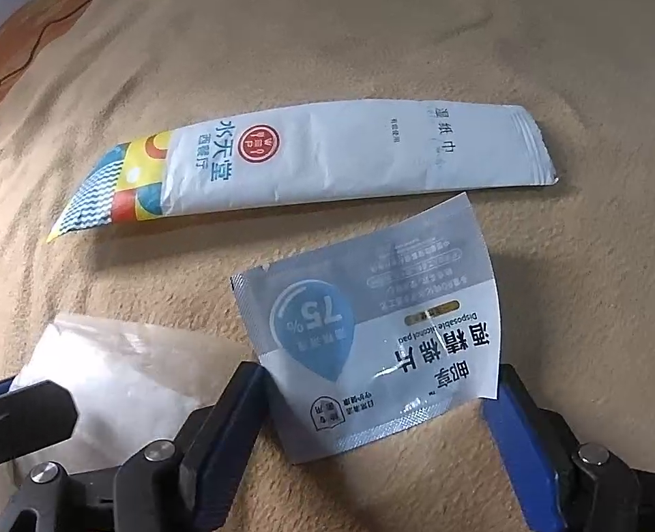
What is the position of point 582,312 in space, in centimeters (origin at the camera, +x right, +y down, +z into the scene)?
(8.4, 1.6, 12.0)

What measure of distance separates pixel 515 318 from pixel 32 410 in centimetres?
15.1

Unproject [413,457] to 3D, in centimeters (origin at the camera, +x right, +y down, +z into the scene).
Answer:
(2.4, 5.7, 11.3)

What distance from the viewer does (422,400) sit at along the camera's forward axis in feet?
0.353

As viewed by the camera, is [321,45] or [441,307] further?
[321,45]

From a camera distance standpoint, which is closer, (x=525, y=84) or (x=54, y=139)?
(x=525, y=84)

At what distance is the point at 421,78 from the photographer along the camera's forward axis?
0.177 metres

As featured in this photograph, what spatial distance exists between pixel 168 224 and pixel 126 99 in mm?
107

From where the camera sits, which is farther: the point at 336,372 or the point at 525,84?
the point at 525,84

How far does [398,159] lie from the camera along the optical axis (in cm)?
14.1

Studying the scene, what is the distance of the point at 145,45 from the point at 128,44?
0.84 inches

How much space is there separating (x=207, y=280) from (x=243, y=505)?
81mm

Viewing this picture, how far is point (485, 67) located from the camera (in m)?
0.174

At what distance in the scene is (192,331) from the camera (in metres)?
0.145

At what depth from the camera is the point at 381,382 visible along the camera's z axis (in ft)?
0.358

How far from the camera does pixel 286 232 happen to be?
15.4 cm

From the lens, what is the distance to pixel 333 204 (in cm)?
15.6

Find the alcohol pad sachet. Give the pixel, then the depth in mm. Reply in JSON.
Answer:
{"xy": [368, 339], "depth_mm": 110}
